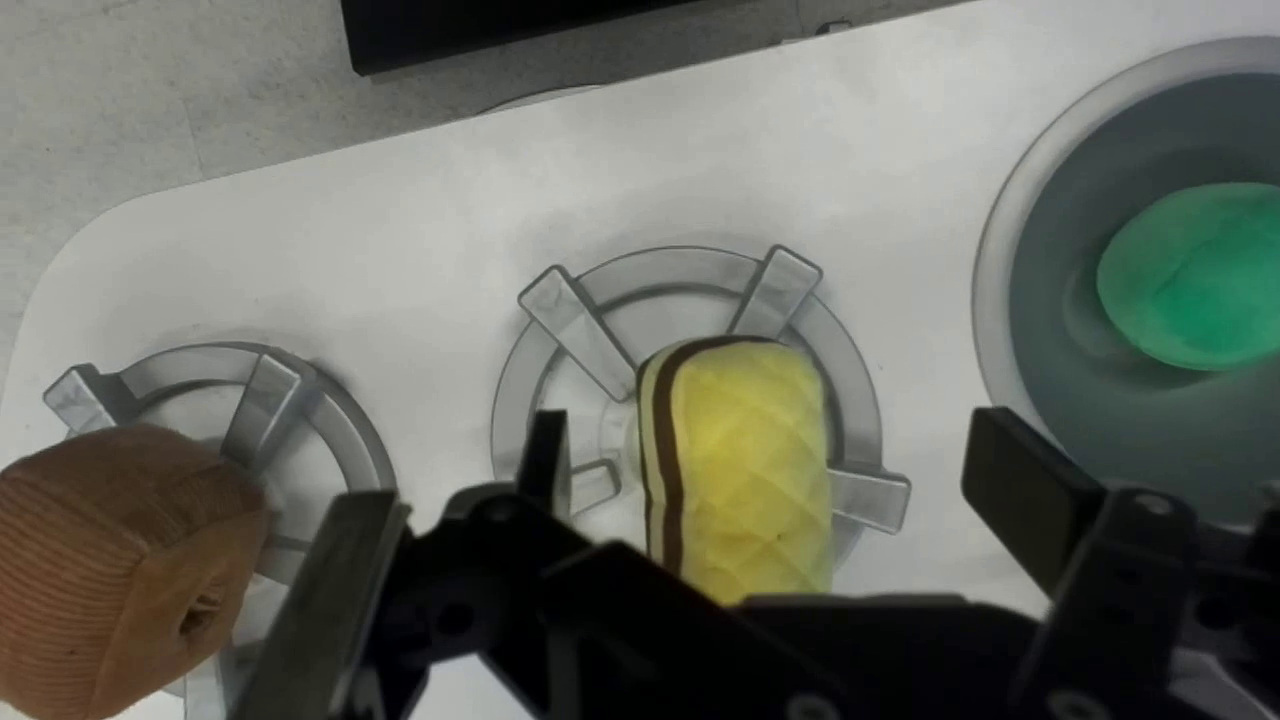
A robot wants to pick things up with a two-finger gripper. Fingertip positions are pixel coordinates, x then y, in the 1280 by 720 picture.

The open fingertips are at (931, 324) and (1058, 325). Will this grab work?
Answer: Yes

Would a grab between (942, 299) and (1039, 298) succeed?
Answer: Yes

